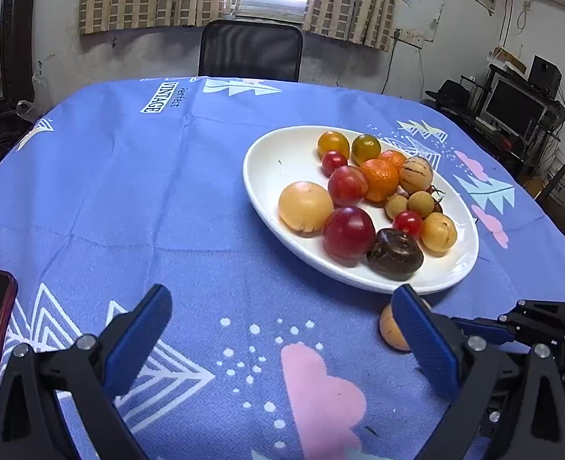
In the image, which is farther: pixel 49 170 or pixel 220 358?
pixel 49 170

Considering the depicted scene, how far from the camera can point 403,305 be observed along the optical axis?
0.10 metres

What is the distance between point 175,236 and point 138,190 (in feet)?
0.24

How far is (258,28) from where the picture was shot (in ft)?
2.87

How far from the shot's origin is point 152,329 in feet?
0.30

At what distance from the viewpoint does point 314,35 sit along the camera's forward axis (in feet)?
3.61

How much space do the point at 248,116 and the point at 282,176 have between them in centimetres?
17.6

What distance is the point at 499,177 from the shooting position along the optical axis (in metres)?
0.40

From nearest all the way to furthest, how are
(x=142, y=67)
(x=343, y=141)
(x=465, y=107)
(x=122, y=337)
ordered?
(x=122, y=337) → (x=343, y=141) → (x=142, y=67) → (x=465, y=107)

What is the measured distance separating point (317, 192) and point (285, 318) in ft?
0.34

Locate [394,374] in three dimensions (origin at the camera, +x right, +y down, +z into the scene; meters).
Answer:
(0.077, 0.101, 0.157)

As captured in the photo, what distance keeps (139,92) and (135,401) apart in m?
0.51

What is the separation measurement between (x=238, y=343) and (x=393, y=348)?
109mm

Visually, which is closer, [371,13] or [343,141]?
[343,141]

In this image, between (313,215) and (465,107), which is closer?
(313,215)

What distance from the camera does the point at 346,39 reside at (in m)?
1.00

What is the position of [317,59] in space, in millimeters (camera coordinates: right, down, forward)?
(185, -879, 1199)

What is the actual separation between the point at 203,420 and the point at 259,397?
0.04m

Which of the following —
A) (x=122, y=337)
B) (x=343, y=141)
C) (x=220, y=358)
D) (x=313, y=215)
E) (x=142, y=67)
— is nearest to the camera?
(x=122, y=337)

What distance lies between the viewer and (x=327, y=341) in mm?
172

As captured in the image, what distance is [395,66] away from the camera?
125.1cm

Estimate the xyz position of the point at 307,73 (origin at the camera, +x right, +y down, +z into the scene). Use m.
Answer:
(0.133, -0.818, 1.248)

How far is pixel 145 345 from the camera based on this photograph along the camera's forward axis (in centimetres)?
8.3
